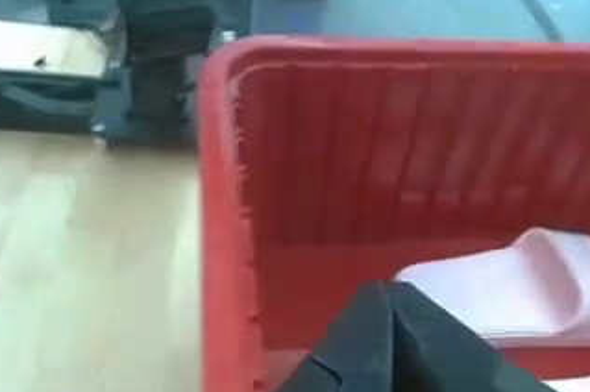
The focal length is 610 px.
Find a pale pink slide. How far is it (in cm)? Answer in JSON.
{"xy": [555, 291], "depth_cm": 50.1}
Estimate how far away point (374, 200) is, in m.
0.516
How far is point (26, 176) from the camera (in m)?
0.570
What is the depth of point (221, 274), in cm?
28.1
